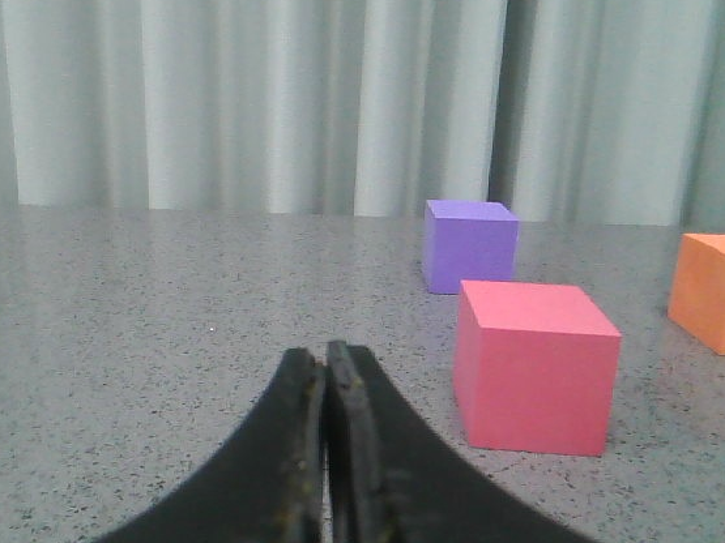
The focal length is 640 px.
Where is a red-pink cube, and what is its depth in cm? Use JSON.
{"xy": [536, 360], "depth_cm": 28.2}
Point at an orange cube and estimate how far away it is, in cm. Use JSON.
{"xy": [704, 306], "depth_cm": 41.5}
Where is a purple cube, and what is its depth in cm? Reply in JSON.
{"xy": [469, 234], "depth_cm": 47.1}
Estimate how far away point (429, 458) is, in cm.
7.9
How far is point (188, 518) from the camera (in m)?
0.064
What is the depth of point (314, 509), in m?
0.074
